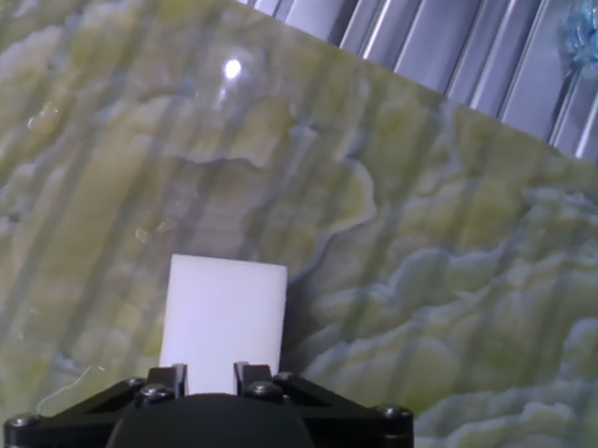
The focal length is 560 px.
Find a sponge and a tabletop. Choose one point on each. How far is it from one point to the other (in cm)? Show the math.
Sponge: pixel (224, 320), depth ≈ 32.5 cm
Tabletop: pixel (4, 213), depth ≈ 35.1 cm
Offset across the image ≈ 15.0 cm
Depth offset = 35.1 − 32.5 = 2.6 cm
Distance = √(offset across the image² + depth offset²) = √(15.0² + 2.6²) = 15.2 cm
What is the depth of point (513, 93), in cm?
38.2
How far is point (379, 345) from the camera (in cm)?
36.0
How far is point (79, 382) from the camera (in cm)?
34.5
